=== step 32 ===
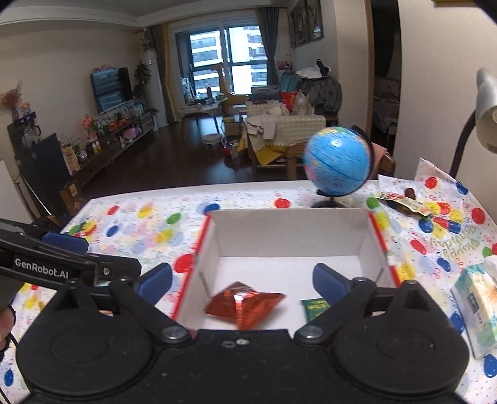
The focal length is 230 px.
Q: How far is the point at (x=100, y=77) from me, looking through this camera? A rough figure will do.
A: 2712 mm
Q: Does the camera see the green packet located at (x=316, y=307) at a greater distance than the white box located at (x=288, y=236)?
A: No
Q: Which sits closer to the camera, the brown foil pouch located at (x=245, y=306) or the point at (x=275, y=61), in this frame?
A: The brown foil pouch located at (x=245, y=306)
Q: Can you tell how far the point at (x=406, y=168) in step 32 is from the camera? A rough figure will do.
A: 944 mm
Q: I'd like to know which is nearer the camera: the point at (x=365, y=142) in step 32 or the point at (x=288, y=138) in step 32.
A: The point at (x=365, y=142) in step 32
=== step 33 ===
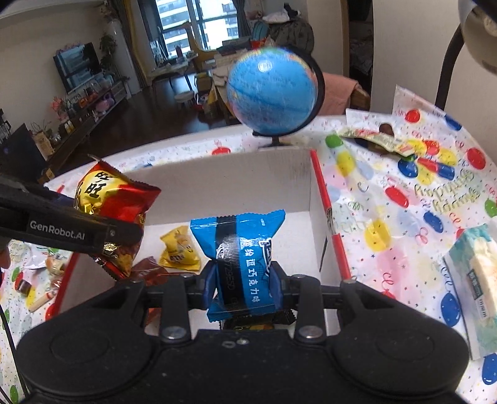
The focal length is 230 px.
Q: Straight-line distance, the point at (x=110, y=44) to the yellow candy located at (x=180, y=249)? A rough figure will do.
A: 4797 mm
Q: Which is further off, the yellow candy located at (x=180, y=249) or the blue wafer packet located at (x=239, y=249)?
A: The yellow candy
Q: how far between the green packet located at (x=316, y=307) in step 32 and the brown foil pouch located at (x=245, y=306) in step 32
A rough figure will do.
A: 114 mm
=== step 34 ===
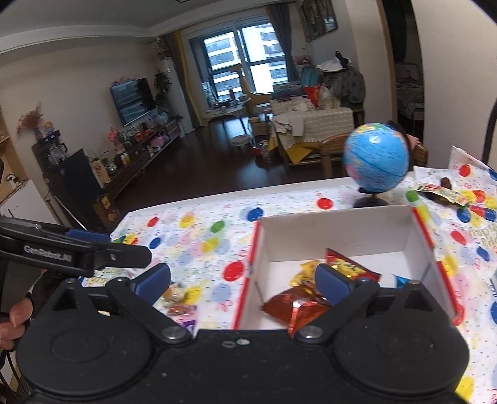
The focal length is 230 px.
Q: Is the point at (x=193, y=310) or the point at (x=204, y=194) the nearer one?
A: The point at (x=193, y=310)
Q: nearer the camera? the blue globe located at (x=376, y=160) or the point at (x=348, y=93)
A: The blue globe located at (x=376, y=160)
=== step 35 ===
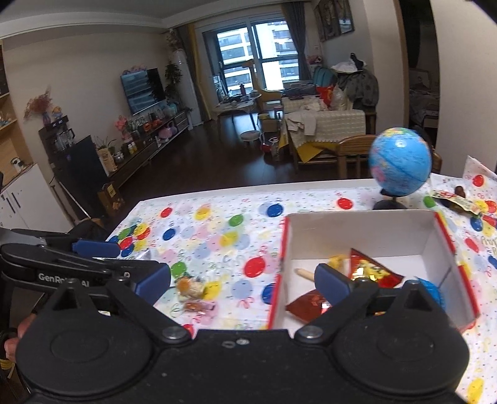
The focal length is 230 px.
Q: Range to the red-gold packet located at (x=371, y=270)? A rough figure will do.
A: 301 mm
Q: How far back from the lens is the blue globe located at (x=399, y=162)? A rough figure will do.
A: 346 mm
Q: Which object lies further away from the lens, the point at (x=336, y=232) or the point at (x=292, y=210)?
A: The point at (x=292, y=210)
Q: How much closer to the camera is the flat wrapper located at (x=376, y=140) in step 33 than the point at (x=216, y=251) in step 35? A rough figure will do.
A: 125 mm
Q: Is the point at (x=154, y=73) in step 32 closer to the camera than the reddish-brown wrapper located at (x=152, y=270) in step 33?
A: No
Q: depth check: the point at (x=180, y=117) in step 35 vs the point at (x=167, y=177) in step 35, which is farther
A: The point at (x=180, y=117) in step 35
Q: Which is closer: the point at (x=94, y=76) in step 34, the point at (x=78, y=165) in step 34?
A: The point at (x=78, y=165) in step 34
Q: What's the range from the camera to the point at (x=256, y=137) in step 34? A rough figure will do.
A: 3085 mm
